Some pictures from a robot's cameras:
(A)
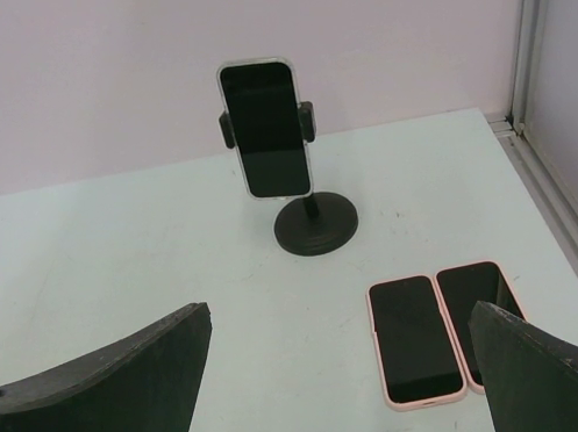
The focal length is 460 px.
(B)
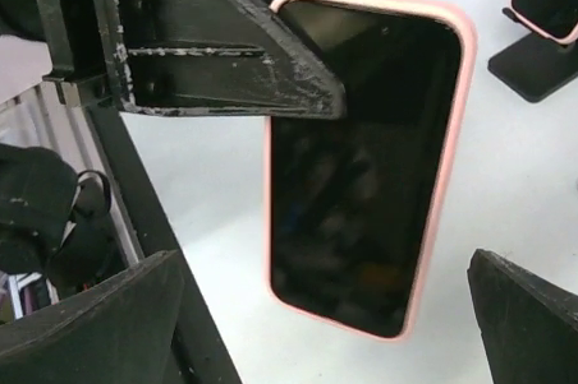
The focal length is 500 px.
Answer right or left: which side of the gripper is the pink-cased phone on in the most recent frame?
right
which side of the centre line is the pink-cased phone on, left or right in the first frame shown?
right
